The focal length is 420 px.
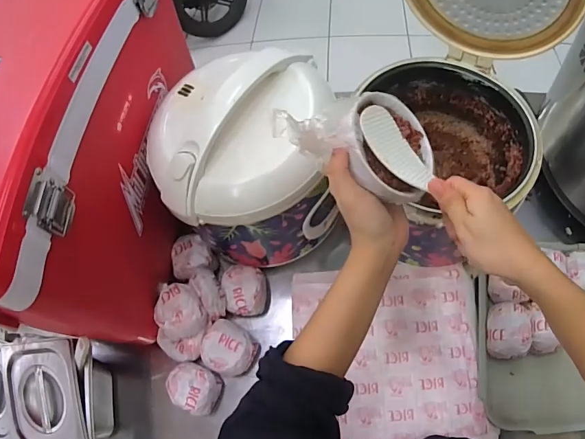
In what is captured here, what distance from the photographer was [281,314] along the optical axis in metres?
0.625

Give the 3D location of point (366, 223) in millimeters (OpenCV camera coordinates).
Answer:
(63, 3, 355)

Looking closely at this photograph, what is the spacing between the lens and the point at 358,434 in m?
0.535

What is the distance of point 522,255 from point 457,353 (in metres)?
0.315

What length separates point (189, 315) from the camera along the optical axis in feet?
1.878

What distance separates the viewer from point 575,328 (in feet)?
0.889

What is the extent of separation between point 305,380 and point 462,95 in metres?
0.446

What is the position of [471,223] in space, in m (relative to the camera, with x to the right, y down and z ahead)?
(0.141, 0.004, 0.314)

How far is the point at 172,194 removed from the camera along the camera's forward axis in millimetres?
471

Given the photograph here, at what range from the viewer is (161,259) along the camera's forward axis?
62.5 centimetres

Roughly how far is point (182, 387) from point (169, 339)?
0.235ft

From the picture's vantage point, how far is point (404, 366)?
0.563 metres

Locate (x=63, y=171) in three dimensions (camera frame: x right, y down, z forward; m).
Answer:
(-0.231, -0.042, 0.374)

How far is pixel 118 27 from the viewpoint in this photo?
0.437 m

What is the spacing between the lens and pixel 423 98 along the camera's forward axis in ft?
1.918
